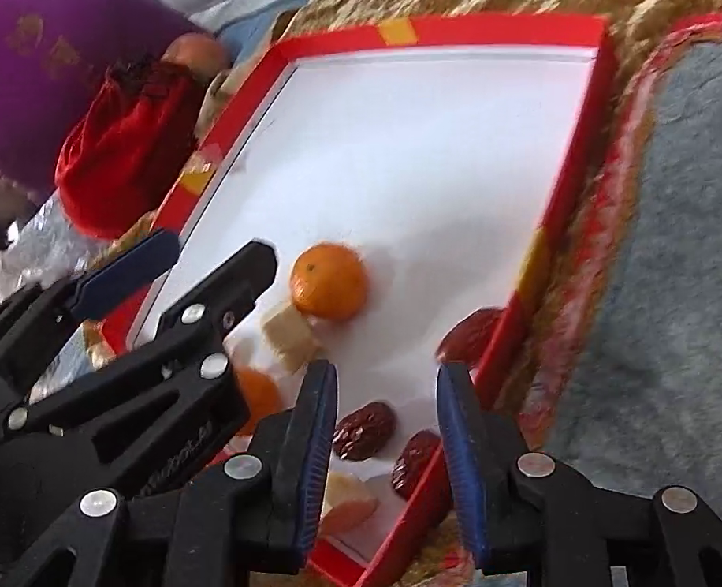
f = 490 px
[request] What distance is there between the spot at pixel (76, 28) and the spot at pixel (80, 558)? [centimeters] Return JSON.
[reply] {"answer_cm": 52.1}
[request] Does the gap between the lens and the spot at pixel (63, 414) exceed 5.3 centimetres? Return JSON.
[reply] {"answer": true}
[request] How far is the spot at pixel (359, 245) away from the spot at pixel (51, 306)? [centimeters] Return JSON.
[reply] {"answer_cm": 14.5}
